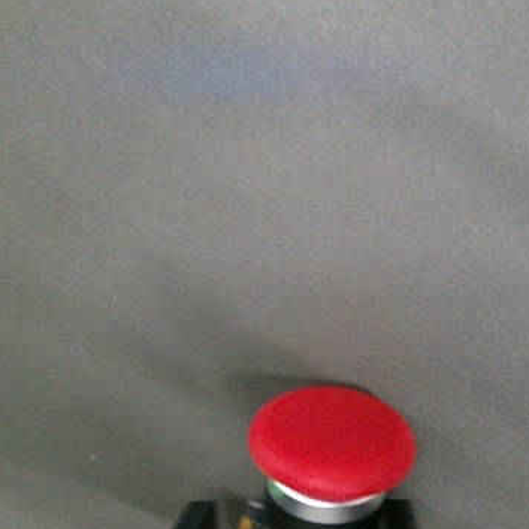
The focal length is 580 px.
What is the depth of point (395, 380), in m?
0.149
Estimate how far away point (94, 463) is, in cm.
16.9
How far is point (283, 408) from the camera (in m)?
0.137
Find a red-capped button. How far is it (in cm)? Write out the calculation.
Location: (330, 443)
Endpoints: (250, 444), (414, 444)
Apparent span = 414 - 250 = 164 px
Physical span ≈ 3.8 cm
Depth = focal length × physical span / apparent span = 580 × 3.8 / 164 = 13.4 cm
